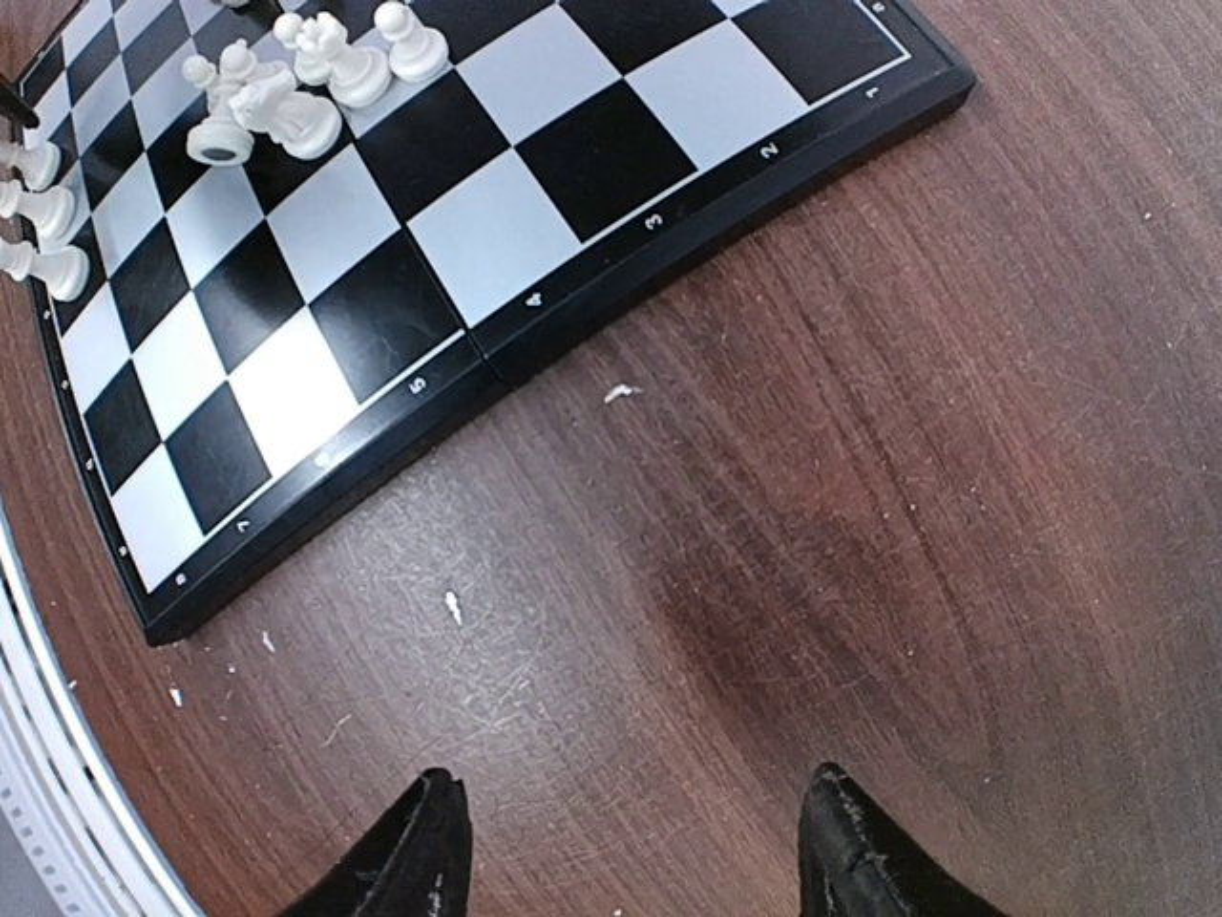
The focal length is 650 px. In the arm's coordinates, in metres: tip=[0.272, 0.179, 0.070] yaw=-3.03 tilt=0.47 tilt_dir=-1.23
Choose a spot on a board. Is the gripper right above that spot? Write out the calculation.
Board: pixel (287, 323)
Where the gripper would land: (658, 685)
Error right in the image: about -0.091 m
Error up in the image: about 0.091 m
Image right, in the arm's axes = (cos(yaw), sin(yaw)) = (cos(-3.03), sin(-3.03)) = (-0.994, -0.111)
Image up, in the arm's axes = (-sin(yaw), cos(yaw)) = (0.111, -0.994)
Move = error right * image right + error up * image up = -0.091 * (-0.994, -0.111) + 0.091 * (0.111, -0.994) = (0.101, -0.080) m
Target = tip + move = (0.272, 0.179) + (0.101, -0.080) = (0.373, 0.099) m
Distance to move = sqrt(0.101^2 + (-0.080)^2) = 0.129 m
Lined up (within 0.02 m)? 0.129 >= 0.02, so no
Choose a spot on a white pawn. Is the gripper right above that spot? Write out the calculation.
White pawn: pixel (417, 46)
Where the gripper would land: (658, 685)
Error right in the image: about -0.055 m
Error up in the image: about 0.161 m
Image right, in the arm's axes = (cos(yaw), sin(yaw)) = (cos(-3.03), sin(-3.03)) = (-0.994, -0.111)
Image up, in the arm's axes = (-sin(yaw), cos(yaw)) = (0.111, -0.994)
Move = error right * image right + error up * image up = -0.055 * (-0.994, -0.111) + 0.161 * (0.111, -0.994) = (0.073, -0.154) m
Target = tip + move = (0.272, 0.179) + (0.073, -0.154) = (0.345, 0.025) m
Distance to move = sqrt(0.073^2 + (-0.154)^2) = 0.170 m
Lined up (within 0.02 m)? 0.170 >= 0.02, so no
